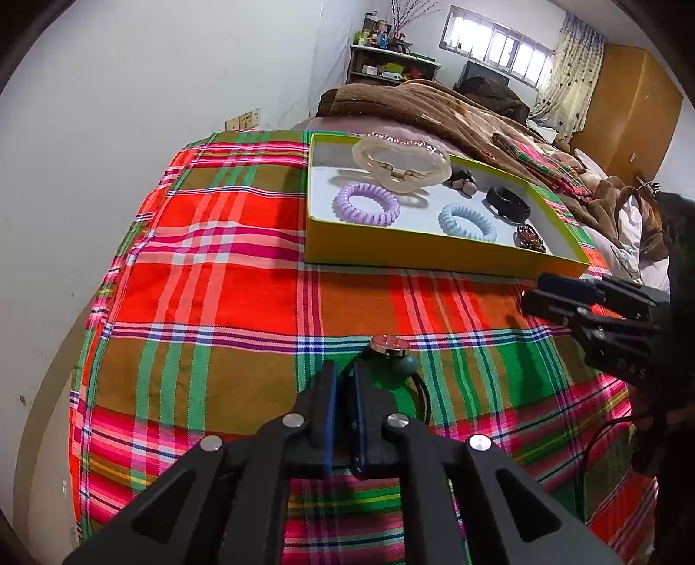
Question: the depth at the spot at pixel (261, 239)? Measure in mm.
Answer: 167mm

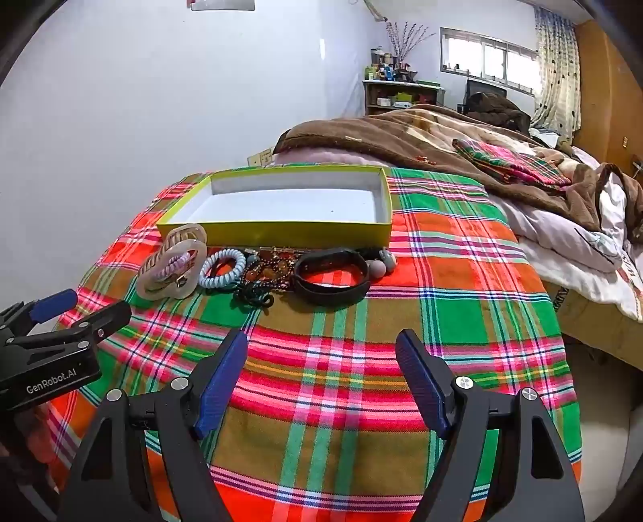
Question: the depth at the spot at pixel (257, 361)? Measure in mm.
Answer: 159mm

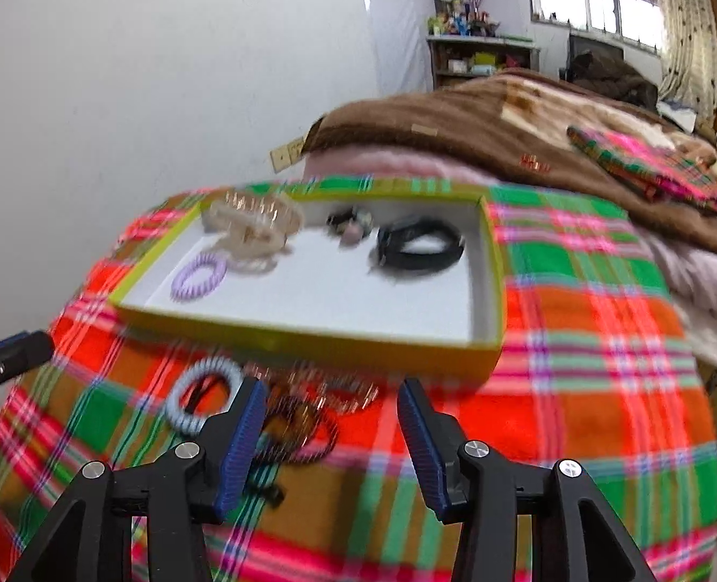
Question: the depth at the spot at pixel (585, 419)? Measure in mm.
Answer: 137mm

